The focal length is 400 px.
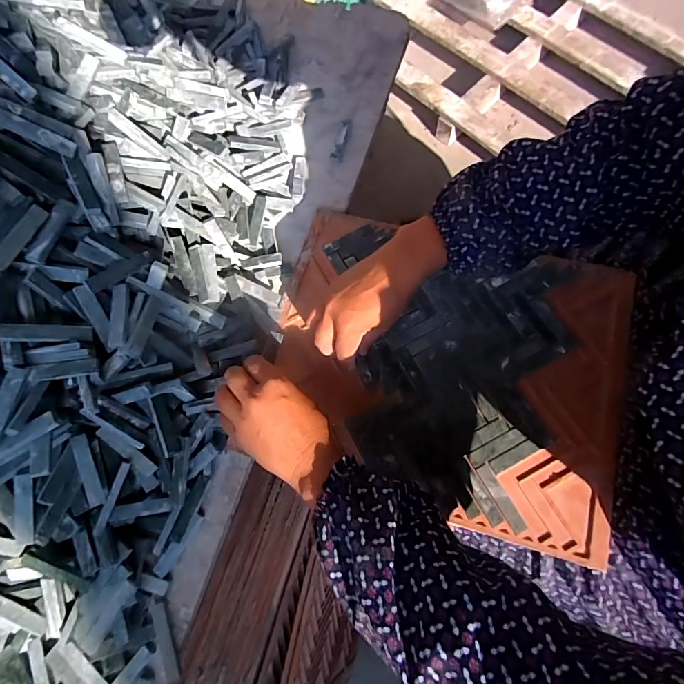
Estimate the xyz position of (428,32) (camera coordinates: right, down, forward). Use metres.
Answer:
(0.223, -0.795, 1.031)

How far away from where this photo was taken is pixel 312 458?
0.31m

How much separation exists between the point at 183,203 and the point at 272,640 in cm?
52.9

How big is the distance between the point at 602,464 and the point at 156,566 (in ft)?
1.38

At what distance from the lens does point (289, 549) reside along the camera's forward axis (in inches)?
21.05

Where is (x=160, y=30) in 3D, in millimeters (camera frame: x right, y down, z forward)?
(-185, -318, 407)

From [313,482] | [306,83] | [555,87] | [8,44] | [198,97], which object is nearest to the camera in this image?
[313,482]

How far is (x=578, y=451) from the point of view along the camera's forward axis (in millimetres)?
370

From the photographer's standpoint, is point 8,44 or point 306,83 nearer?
point 8,44

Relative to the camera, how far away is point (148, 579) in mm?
368

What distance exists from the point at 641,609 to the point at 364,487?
10.45 inches

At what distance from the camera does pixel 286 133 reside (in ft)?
1.64

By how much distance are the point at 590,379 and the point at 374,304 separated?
229 mm

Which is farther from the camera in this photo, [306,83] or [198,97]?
[306,83]

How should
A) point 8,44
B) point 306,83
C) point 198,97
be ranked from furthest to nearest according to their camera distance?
point 306,83
point 198,97
point 8,44

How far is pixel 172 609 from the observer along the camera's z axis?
361 millimetres

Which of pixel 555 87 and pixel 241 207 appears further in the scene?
pixel 555 87

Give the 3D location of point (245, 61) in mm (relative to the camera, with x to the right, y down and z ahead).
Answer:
(-129, -373, 531)

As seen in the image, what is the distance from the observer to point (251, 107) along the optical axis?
19.35 inches

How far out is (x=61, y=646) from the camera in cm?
34.6

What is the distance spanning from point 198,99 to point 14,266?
0.808 feet

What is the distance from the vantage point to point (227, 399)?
0.34m

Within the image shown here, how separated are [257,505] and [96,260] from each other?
367 mm
